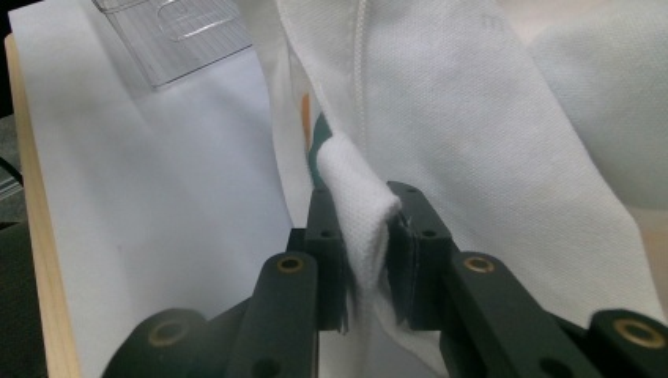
Is the distance from the camera to the spot at 558,296 greater than the distance to the spot at 129,151?
No
Depth estimate for the spot at 424,140, please. (in centimeters) Leave out the unit.
13.2
Can you tell how far the spot at 109,244 is from the camera (centimeters)? Leave out the unit.
22.7
